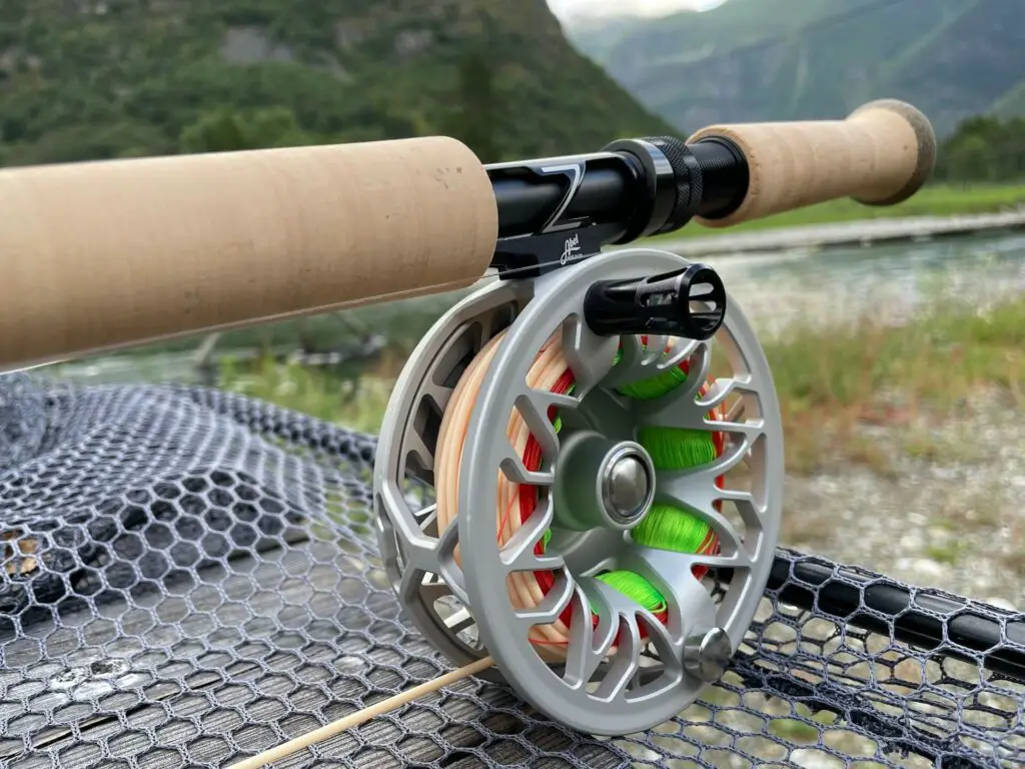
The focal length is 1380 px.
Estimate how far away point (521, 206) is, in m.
0.297
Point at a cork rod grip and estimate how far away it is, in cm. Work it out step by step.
Pixel: (829, 159)
Edge pixels: (696, 218), (934, 144)
Size in pixels = √((934 − 696)² + (218 − 144)²) = 249 px
Physical size ≈ 6.6 cm
Distance = focal length × physical size ÷ size in pixels = 1380 × 6.6 ÷ 249 = 36.6 cm
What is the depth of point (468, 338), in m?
0.325
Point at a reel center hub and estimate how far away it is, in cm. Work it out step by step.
Pixel: (603, 483)
Edge pixels: (556, 496), (654, 471)
Size in pixels = √((654 − 556)² + (496 − 471)²) = 101 px
Physical size ≈ 2.3 cm
Distance = focal length × physical size ÷ size in pixels = 1380 × 2.3 ÷ 101 = 31.4 cm
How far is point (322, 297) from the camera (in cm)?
26.6
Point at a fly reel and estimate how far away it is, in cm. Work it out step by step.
Pixel: (588, 487)
Edge pixels: (575, 725), (596, 257)
Size in pixels = √((596 − 575)² + (725 − 257)²) = 468 px
Physical size ≈ 10.6 cm
Distance = focal length × physical size ÷ size in pixels = 1380 × 10.6 ÷ 468 = 31.3 cm
